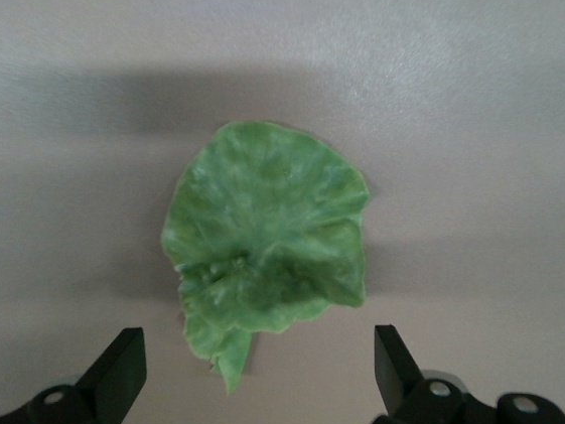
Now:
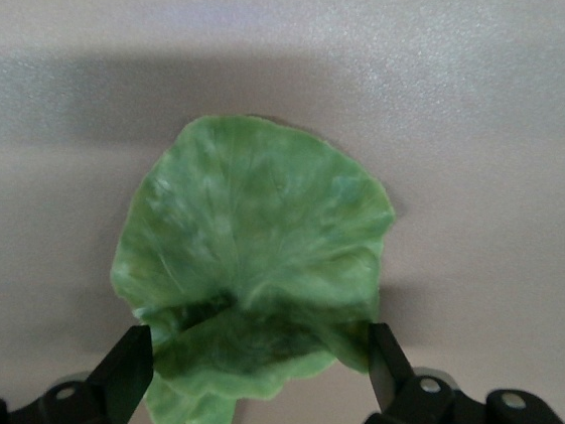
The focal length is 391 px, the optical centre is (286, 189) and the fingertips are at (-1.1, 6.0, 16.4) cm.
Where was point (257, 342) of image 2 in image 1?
[270, 289]
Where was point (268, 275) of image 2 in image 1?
[277, 238]
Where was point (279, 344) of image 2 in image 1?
[287, 292]
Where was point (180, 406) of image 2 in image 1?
[212, 338]
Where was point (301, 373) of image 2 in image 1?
[304, 315]
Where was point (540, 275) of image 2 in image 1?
[481, 241]
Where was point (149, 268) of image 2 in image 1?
[190, 233]
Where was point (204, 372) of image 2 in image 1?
[231, 311]
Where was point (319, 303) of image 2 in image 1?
[316, 259]
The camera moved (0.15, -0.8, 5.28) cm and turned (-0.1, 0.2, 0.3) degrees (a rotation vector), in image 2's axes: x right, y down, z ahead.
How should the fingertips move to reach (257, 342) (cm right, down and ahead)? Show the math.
In image 1: (270, 289)
Lens distortion: small
With the camera's turn undone = (270, 289) rotated by (0.1, -0.2, -0.3) degrees = (269, 288)
Disparity in y = 288 - 342 = -54 px
Pixels from centre = 288 - 189 = 99 px
Depth = (focal length * move down - pixels from centre * move ahead) / disparity = (391 * (-0.8) - 99 * 5.28) / (-54) = (-312.8 - 522.72) / (-54) = -835.52 / (-54) = 15.5 cm
Right of the camera = (x - centre x) * depth / focal length = (257 - 286) * 15.5 / 391 = -1.1 cm
Down from the camera = (y - centre y) * depth / focal length = (342 - 189) * 15.5 / 391 = 6.1 cm
From the fingertips = (right, down, depth) - fingertips = (-1.1, 6.1, 15.5) - (-1.1, 6.0, 16.4) = (0.0, 0.1, -0.9) cm
If I closed now, would that point be between the fingertips? yes
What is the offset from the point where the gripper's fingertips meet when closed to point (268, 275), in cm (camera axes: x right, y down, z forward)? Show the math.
In image 1: (277, 238)
Lens distortion: small
With the camera's turn undone = (277, 238) rotated by (0.1, -0.2, -0.3) degrees = (276, 237)
Disparity in y = 237 - 275 = -38 px
Pixels from centre = 237 - 189 = 48 px
Depth = (focal length * move down - pixels from centre * move ahead) / disparity = (391 * (-0.8) - 48 * 5.28) / (-38) = (-312.8 - 253.44) / (-38) = -566.24 / (-38) = 14.9 cm
Right of the camera = (x - centre x) * depth / focal length = (268 - 286) * 14.9 / 391 = -0.7 cm
Down from the camera = (y - centre y) * depth / focal length = (275 - 189) * 14.9 / 391 = 3.3 cm
From the fingertips = (right, down, depth) - fingertips = (-0.7, 3.3, 14.9) - (-1.1, 6.0, 16.4) = (0.4, -2.7, -1.5) cm
If I closed now, would that point be between the fingertips? no
